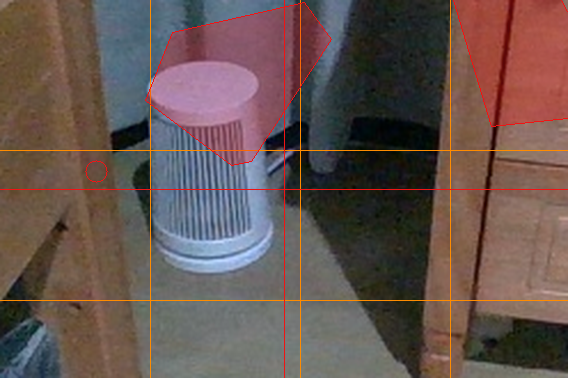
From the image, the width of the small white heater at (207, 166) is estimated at 11.6 centimetres.
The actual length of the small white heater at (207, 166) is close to 21.3 centimetres.
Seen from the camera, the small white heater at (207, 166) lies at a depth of 90.1 centimetres.
